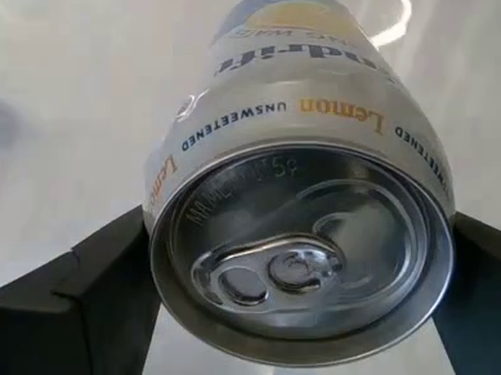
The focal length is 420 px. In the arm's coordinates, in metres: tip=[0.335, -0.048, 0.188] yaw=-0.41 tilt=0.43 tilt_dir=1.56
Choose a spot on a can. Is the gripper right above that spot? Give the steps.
Can: pixel (299, 206)
Where the gripper would land: (296, 219)
Gap right in the image ≈ 0.004 m
Gap up in the image ≈ 0.007 m
Image right, in the arm's axes = (cos(yaw), sin(yaw)) = (cos(-0.41), sin(-0.41)) = (0.917, -0.399)
Image up, in the arm's axes = (-sin(yaw), cos(yaw)) = (0.399, 0.917)
Move = gap right × image right + gap up × image up = 0.004 × (0.917, -0.399) + 0.007 × (0.399, 0.917) = (0.006, 0.005) m
New position = tip + move = (0.335, -0.048) + (0.006, 0.005) = (0.341, -0.043) m
Length of the move = √(0.006² + 0.005²) = 0.008 m
Lined up (within 0.02 m)? 0.008 < 0.02, so yes
